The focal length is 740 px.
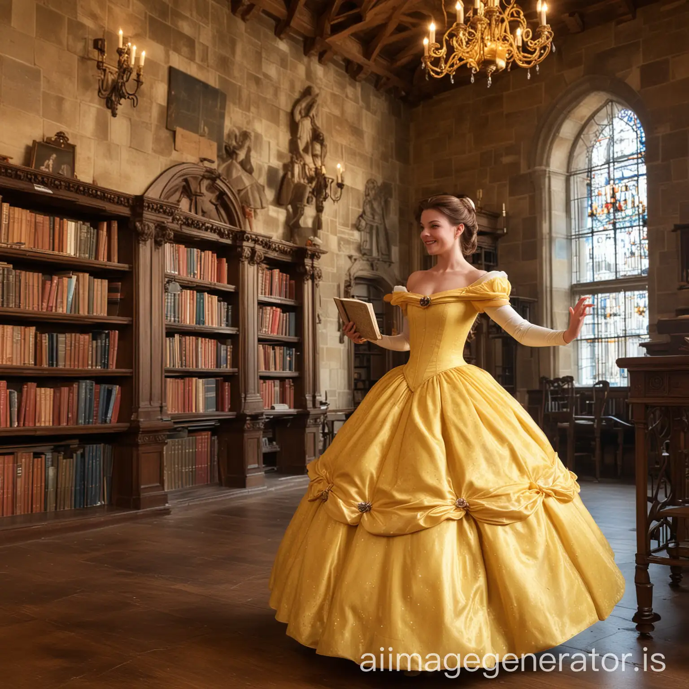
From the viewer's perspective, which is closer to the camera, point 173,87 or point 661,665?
point 661,665

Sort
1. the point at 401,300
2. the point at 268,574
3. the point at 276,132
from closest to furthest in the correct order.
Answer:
the point at 401,300 < the point at 268,574 < the point at 276,132

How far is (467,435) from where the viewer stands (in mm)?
2355

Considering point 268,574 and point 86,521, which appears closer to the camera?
point 268,574

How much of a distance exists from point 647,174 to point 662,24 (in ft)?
5.76

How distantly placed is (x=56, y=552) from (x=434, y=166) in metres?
7.97

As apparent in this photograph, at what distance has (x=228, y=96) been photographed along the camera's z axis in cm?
788

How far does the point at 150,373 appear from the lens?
5.94m

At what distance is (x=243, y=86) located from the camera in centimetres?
809

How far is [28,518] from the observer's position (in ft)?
16.3

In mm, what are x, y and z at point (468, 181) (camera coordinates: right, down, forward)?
(1745, -2296, 10492)

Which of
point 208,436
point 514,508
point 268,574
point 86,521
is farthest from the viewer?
point 208,436

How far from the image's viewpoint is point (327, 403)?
859cm

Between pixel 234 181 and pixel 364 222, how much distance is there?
2.40m

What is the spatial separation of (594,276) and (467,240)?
782 centimetres

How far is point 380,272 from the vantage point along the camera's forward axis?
10.0 meters

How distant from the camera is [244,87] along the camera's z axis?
26.6 ft

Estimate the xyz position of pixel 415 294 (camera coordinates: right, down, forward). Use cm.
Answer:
(26, -18, 270)

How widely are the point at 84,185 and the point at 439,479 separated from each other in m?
4.19

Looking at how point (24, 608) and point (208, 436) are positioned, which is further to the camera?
point (208, 436)

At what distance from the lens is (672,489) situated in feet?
11.2

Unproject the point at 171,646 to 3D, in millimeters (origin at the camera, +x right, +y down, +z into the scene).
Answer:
(-605, 1057, 2600)

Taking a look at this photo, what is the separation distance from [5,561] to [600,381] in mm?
6205
